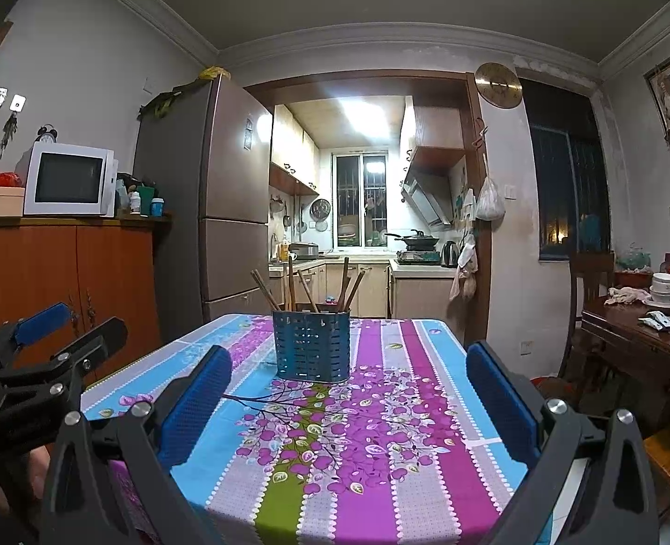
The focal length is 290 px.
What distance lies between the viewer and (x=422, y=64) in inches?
57.15

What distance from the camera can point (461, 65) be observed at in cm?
140.2

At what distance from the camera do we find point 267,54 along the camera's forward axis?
1610mm

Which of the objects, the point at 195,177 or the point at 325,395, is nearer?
the point at 325,395

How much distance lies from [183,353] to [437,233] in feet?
8.769

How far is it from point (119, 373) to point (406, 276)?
5.639 ft

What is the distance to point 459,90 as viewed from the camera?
1555mm

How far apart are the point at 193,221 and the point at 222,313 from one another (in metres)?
0.423

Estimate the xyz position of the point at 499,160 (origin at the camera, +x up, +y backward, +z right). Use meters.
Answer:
(0.686, -1.443, 1.003)

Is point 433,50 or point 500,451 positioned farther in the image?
point 433,50

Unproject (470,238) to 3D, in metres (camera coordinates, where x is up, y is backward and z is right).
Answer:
(0.208, -1.628, 0.840)

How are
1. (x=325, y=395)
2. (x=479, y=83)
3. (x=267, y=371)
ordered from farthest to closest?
(x=479, y=83) → (x=267, y=371) → (x=325, y=395)

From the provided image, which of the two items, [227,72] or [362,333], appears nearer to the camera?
[362,333]

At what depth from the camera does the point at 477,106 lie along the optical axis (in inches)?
56.15

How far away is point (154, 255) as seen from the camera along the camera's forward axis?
1185 millimetres

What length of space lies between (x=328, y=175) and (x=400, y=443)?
3867mm

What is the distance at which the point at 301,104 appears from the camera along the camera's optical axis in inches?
94.49

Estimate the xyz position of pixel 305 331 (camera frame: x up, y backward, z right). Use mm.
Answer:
(-106, -508, -53)

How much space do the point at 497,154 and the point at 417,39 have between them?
98.2 centimetres

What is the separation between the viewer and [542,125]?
1.424 metres

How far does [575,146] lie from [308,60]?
2.058 m

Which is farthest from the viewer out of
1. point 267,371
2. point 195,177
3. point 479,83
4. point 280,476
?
point 479,83

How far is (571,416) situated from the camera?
5.6 cm
